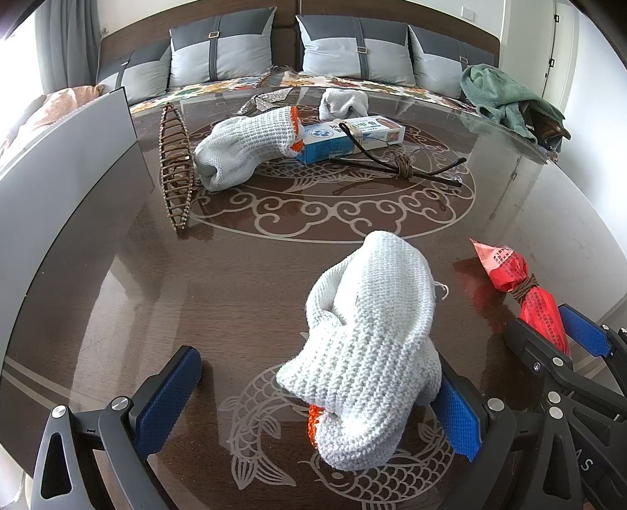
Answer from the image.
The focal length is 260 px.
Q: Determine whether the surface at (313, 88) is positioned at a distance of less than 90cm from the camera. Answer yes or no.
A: Yes
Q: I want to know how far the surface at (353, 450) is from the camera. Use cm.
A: The depth is 6.0cm.
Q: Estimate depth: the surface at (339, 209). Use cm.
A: The surface at (339, 209) sits about 18.8cm away.
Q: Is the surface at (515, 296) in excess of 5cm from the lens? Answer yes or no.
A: Yes
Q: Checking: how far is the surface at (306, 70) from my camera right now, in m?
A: Depth: 1.021m.
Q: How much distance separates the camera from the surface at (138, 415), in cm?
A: Close to 5.5cm.
